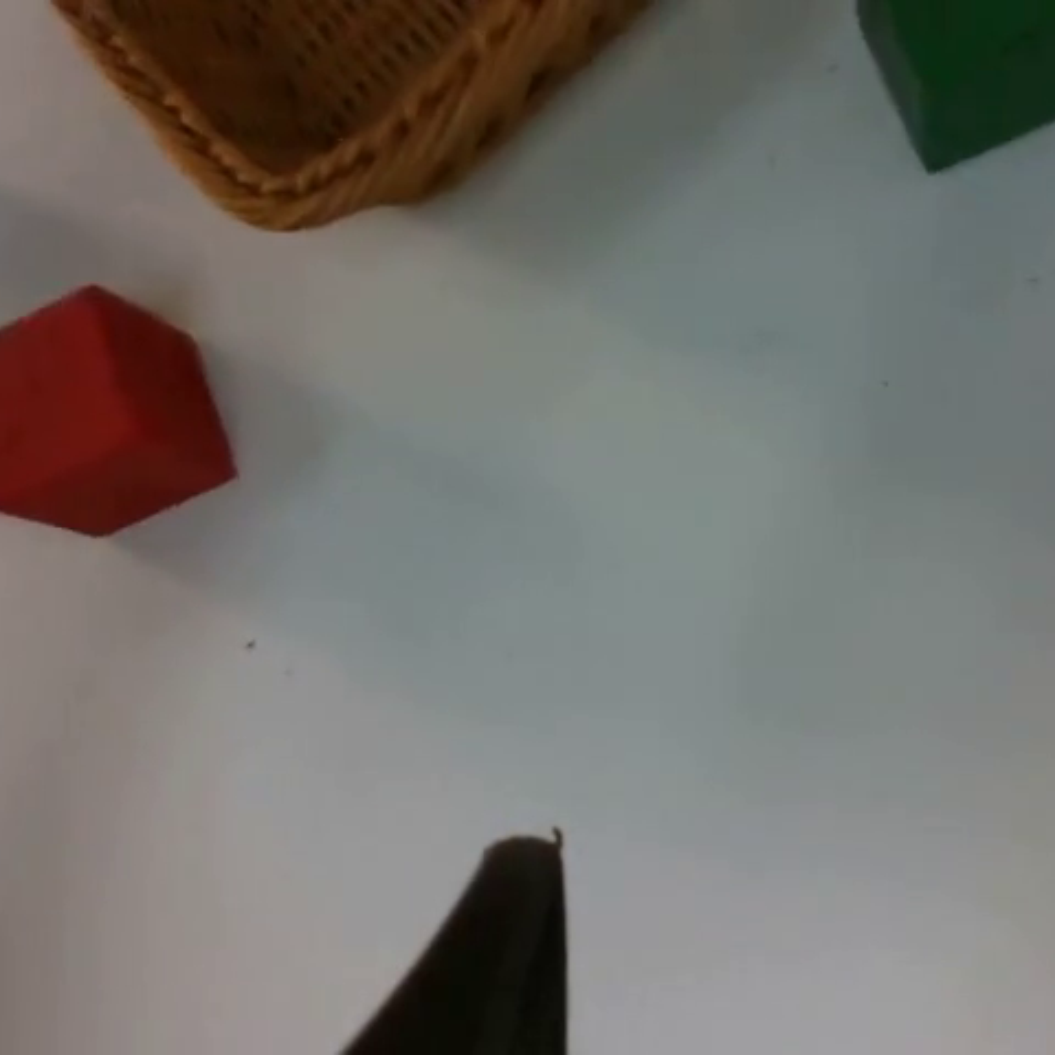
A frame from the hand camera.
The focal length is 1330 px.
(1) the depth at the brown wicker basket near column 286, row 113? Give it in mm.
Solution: 397 millimeters
